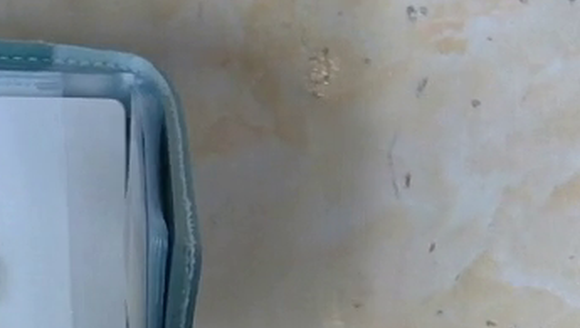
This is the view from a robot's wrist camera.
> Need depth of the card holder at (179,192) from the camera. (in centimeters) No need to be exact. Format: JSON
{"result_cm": 12}
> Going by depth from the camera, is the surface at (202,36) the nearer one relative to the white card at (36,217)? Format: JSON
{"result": false}
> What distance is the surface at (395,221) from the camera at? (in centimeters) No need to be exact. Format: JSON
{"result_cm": 20}
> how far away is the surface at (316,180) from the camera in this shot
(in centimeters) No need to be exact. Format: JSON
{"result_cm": 20}
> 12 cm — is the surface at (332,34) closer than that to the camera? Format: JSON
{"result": false}
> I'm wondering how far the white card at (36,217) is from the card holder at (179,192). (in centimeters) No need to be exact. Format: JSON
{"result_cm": 6}
